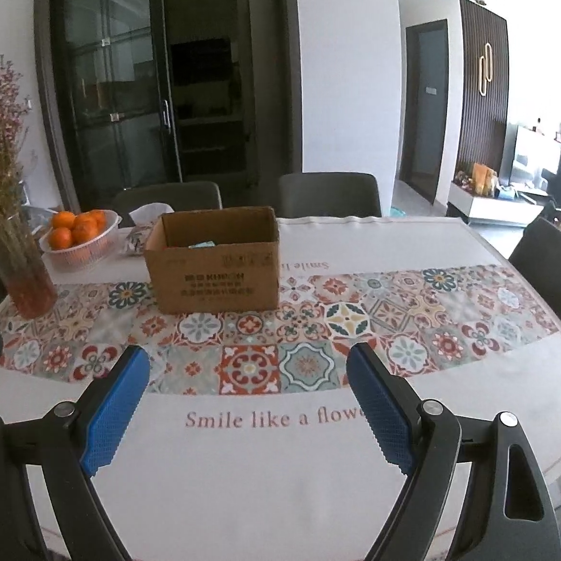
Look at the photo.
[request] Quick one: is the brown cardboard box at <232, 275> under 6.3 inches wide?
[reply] no
